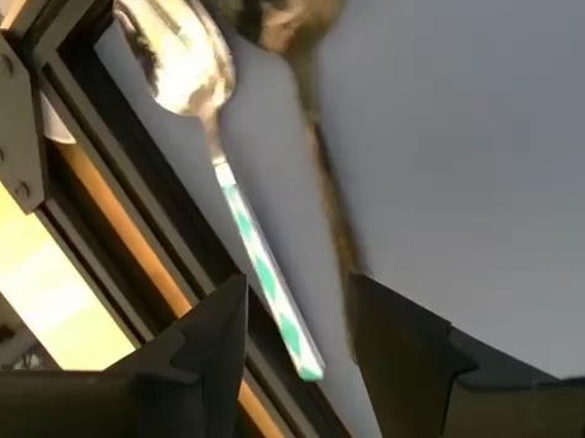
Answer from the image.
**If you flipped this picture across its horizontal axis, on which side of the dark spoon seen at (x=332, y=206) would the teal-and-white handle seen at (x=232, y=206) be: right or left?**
left

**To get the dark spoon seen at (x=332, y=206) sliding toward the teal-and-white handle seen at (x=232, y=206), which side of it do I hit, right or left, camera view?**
right

